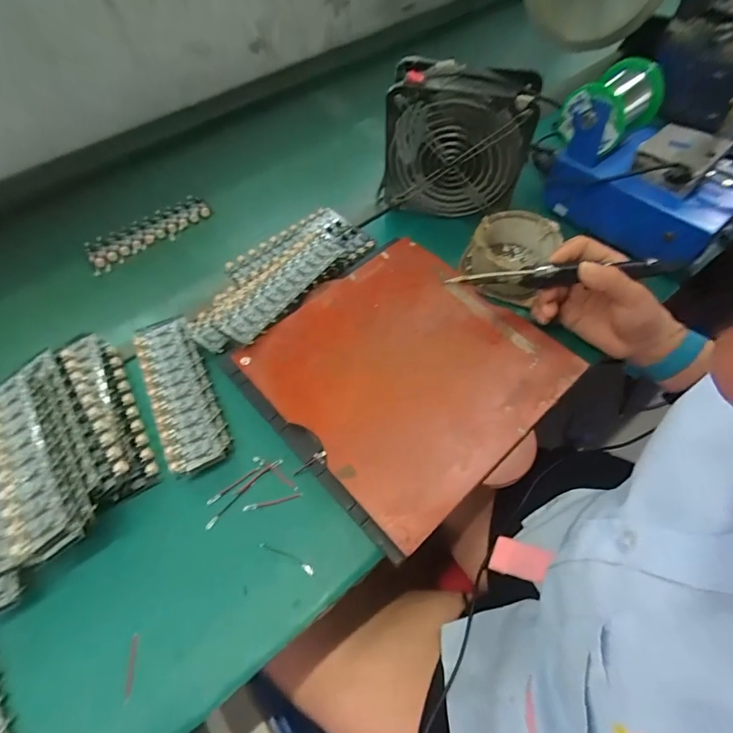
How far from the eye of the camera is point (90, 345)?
0.412m

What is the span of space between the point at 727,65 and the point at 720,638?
68.8 centimetres

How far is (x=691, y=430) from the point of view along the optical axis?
27.2 cm

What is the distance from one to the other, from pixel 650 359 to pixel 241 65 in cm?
75.0

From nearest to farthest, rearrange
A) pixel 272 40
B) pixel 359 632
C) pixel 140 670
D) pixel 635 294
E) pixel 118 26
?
1. pixel 140 670
2. pixel 635 294
3. pixel 359 632
4. pixel 118 26
5. pixel 272 40

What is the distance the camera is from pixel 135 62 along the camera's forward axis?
0.623m

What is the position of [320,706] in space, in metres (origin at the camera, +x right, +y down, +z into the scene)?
(-0.047, 0.346, 0.422)

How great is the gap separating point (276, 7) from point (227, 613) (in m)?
0.883

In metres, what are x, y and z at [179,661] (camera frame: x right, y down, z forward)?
(-0.134, 0.211, 0.297)

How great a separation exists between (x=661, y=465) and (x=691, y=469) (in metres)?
0.017

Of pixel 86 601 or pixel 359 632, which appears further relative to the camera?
pixel 359 632

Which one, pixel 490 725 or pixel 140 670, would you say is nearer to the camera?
pixel 140 670

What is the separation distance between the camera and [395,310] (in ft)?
1.329

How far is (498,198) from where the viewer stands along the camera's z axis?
0.478 metres

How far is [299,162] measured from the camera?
0.683 metres

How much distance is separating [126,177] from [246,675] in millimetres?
655

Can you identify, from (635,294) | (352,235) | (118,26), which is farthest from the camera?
(118,26)

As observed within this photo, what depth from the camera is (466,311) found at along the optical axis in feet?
1.310

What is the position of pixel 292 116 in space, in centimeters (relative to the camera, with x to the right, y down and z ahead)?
(-12.3, -41.4, 68.8)

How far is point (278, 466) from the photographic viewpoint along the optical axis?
14.21 inches

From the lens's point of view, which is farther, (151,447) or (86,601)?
(151,447)

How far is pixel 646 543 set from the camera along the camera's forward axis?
23.8cm

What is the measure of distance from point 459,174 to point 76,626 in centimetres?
54.1
